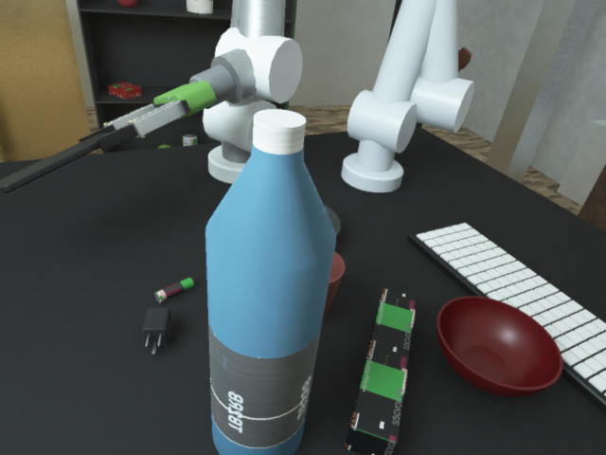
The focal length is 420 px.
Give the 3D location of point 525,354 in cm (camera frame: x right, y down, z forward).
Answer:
(26.6, 15.2, 50.6)

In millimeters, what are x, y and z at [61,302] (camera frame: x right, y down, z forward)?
(-299, 93, 523)

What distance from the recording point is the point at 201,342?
1.618 ft

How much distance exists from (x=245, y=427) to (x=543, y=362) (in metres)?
0.35

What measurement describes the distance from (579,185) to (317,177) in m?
2.29

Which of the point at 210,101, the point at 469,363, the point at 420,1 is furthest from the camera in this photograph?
the point at 420,1

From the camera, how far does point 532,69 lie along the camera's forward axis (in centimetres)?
223.8

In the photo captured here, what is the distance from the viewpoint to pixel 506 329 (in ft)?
1.74

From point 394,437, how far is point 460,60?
2.611ft

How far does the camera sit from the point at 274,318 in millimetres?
273

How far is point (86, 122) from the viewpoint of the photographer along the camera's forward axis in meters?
2.35

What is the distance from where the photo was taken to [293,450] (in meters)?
0.39

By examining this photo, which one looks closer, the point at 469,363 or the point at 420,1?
the point at 469,363

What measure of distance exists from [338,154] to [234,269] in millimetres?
762

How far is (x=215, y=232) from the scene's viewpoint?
0.27 meters

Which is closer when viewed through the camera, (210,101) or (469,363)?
(469,363)

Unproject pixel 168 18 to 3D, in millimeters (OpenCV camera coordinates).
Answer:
(-504, -779, 1581)

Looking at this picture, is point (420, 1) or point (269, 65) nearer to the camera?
point (269, 65)

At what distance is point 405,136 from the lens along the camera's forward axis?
810 mm

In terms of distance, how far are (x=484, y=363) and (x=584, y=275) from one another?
30.8cm

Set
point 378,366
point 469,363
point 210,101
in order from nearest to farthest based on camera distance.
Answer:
point 378,366, point 469,363, point 210,101

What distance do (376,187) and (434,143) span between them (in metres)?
0.36

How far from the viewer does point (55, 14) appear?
2.03m
